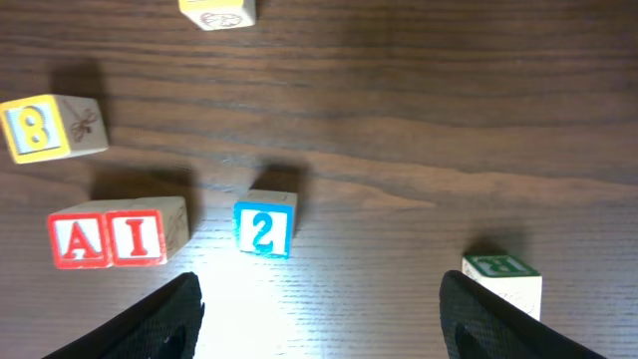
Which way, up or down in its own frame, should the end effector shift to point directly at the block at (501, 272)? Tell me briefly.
Shift down.

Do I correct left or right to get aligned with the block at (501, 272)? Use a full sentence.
With respect to the fingers, the block at (501, 272) is located on the right.

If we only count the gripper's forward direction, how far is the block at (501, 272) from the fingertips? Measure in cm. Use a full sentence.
Measured along the approach axis, the fingertips are short of the block at (501, 272) by 6.3 centimeters.

